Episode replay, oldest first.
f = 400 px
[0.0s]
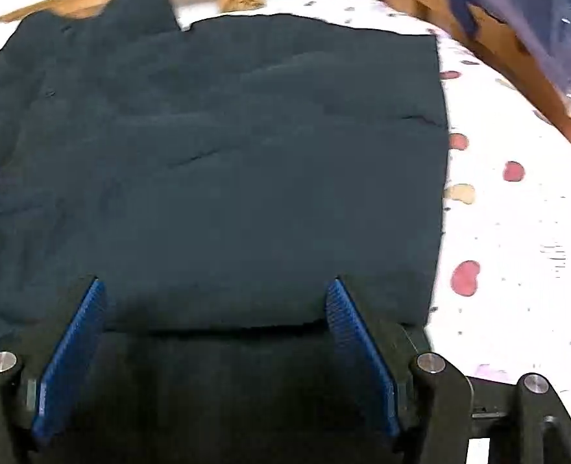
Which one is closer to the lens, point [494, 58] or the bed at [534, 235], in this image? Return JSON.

{"value": "bed at [534, 235]"}

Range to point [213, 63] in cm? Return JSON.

{"value_cm": 30.3}

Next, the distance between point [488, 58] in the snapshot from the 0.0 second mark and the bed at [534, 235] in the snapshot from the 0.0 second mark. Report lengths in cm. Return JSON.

{"value_cm": 29.6}

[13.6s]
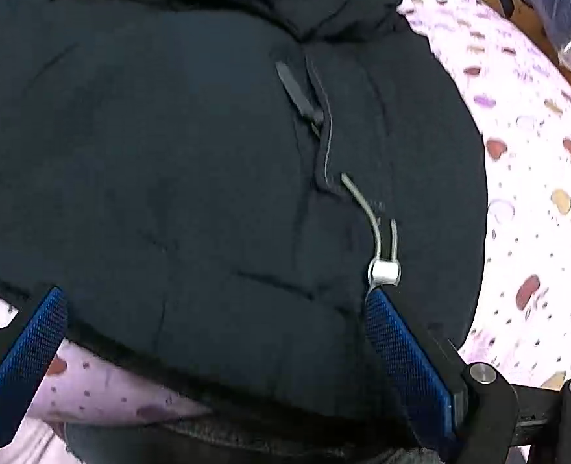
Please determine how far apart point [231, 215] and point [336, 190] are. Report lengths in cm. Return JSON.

{"value_cm": 4.4}

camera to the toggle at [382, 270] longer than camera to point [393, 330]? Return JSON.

{"value": true}

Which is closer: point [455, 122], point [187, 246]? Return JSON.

{"value": "point [187, 246]"}

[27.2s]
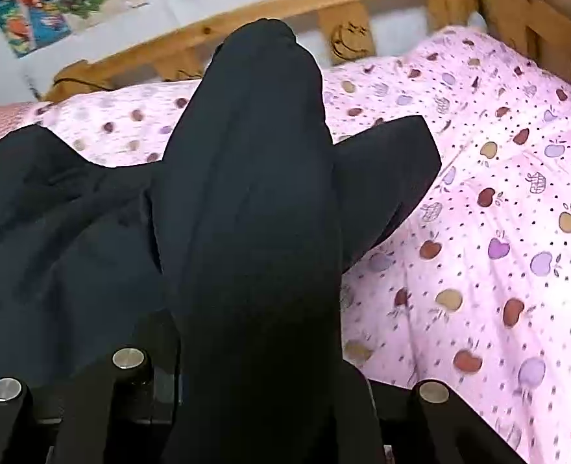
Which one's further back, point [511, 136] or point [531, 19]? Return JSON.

{"value": "point [531, 19]"}

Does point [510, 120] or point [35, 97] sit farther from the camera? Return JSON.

{"value": "point [35, 97]"}

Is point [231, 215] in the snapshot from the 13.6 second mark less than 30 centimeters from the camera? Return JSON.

{"value": true}

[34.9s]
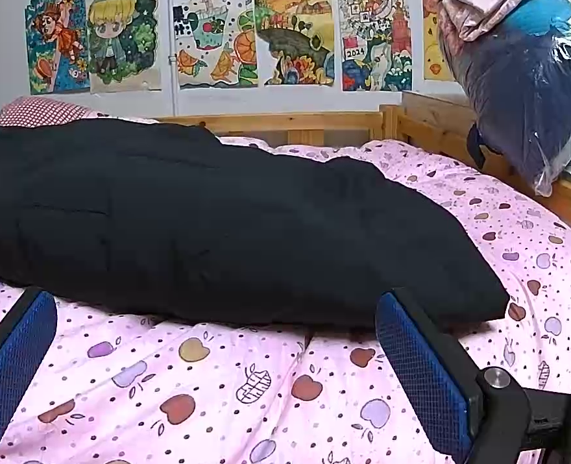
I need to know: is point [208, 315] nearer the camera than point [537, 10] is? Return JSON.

{"value": true}

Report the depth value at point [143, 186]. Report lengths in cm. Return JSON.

{"value_cm": 24.5}

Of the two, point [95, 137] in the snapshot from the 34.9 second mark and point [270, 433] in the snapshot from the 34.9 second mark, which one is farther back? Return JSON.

{"value": "point [95, 137] in the snapshot from the 34.9 second mark"}

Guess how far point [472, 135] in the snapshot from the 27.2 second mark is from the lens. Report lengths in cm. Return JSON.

{"value_cm": 31.5}

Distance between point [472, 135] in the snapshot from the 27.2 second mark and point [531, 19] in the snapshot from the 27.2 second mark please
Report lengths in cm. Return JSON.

{"value_cm": 35.2}

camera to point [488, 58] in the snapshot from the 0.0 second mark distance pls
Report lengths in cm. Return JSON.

{"value_cm": 36.8}

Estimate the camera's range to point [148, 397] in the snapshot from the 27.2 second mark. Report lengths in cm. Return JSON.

{"value_cm": 7.5}

